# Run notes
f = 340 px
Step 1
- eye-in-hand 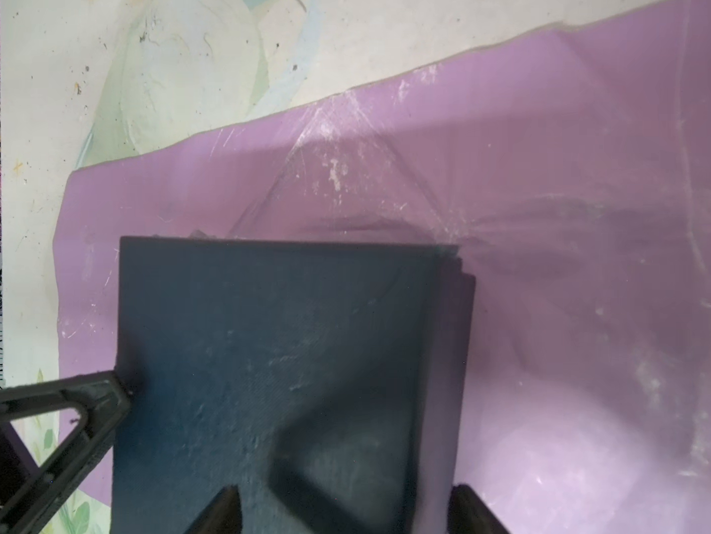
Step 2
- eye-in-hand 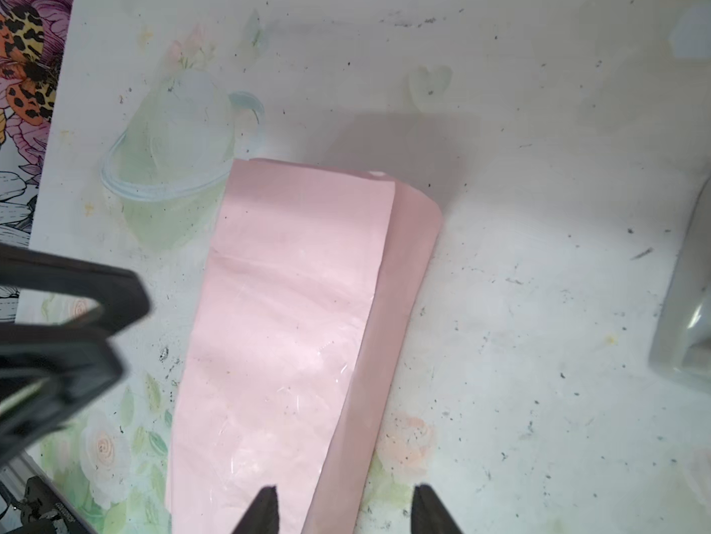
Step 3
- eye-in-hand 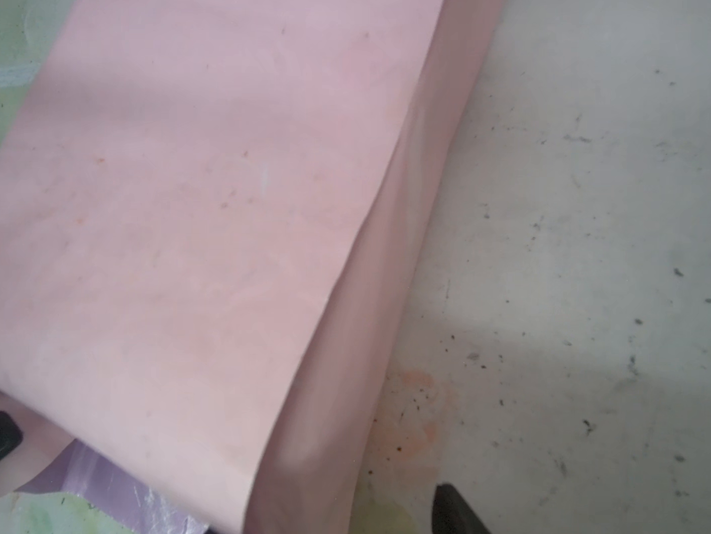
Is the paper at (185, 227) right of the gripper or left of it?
left
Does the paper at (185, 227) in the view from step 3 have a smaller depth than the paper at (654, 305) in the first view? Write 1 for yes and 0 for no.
1
